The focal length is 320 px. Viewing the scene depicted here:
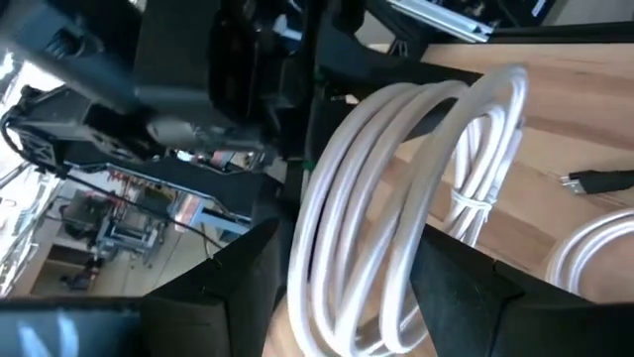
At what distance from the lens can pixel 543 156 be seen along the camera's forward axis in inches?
12.03

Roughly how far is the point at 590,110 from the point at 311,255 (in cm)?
32.1

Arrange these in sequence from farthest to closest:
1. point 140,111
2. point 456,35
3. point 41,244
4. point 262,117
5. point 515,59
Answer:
point 41,244 → point 456,35 → point 515,59 → point 140,111 → point 262,117

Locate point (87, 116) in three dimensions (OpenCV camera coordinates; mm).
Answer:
(-153, -43, 210)

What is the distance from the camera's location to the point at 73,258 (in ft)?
14.194

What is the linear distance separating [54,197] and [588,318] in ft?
18.432

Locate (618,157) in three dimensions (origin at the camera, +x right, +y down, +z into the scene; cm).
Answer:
(24.4, -1.9, 25.8)

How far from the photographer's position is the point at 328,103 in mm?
149

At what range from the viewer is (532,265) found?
0.279 m

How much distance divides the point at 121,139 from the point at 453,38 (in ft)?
1.487

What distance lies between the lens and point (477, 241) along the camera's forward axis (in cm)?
32.6

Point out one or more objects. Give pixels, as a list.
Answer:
- coil (367,207)

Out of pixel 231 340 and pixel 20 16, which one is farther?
pixel 20 16

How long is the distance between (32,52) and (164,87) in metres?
0.076

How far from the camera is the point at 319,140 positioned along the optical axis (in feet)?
0.485

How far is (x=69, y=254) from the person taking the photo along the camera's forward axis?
430.7cm

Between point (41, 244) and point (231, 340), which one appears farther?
point (41, 244)

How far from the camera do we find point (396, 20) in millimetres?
478
